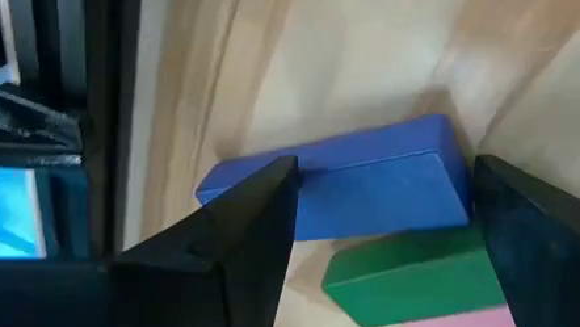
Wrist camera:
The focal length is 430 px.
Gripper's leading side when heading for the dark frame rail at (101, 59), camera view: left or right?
Left.
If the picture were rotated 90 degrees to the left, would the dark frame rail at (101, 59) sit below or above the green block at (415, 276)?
Below.
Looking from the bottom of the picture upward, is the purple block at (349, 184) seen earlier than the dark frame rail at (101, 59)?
Yes.
